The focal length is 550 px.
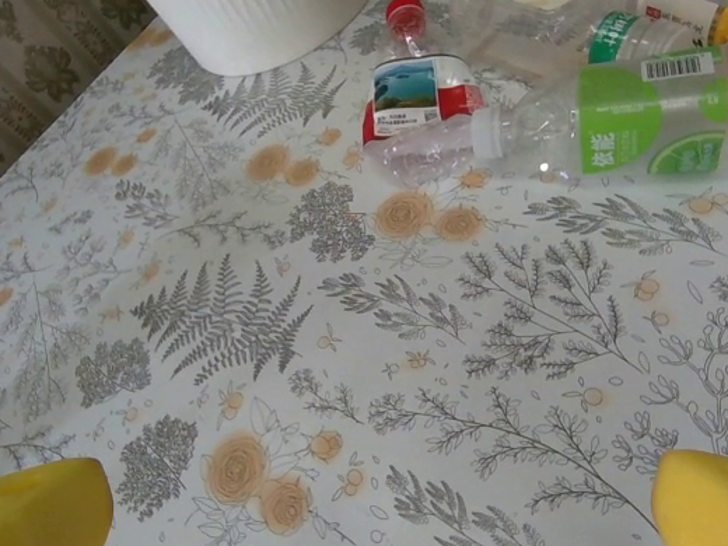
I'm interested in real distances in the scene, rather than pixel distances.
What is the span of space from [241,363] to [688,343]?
0.260 meters

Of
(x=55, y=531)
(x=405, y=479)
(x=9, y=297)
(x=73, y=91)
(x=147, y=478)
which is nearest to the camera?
(x=55, y=531)

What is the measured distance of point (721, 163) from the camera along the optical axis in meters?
0.296

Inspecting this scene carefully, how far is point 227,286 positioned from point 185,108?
25.0 centimetres

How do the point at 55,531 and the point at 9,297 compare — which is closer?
the point at 55,531

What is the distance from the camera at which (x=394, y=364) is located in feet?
1.048

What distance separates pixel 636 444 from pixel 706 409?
3.6 centimetres

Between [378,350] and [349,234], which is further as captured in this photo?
[349,234]

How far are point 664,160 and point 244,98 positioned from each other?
1.247 ft

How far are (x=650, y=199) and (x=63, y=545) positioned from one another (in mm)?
328

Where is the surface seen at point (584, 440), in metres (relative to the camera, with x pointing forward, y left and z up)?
(0.260, -0.107, -0.081)

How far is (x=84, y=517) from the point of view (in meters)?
0.087

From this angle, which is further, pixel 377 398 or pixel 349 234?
pixel 349 234

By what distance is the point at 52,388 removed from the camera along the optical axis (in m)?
0.412

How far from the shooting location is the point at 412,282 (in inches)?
13.60

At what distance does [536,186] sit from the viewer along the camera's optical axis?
1.149 ft

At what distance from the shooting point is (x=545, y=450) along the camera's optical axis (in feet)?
0.867

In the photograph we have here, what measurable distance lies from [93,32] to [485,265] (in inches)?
25.98

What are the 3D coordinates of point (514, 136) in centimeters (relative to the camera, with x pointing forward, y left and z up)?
(33.1, -9.2, 8.3)

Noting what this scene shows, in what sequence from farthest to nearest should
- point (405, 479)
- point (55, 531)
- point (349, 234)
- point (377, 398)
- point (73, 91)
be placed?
1. point (73, 91)
2. point (349, 234)
3. point (377, 398)
4. point (405, 479)
5. point (55, 531)

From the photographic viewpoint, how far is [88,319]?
0.438 metres

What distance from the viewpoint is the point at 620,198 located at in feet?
1.061

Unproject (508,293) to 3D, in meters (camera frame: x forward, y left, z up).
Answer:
(0.317, -0.085, -0.012)
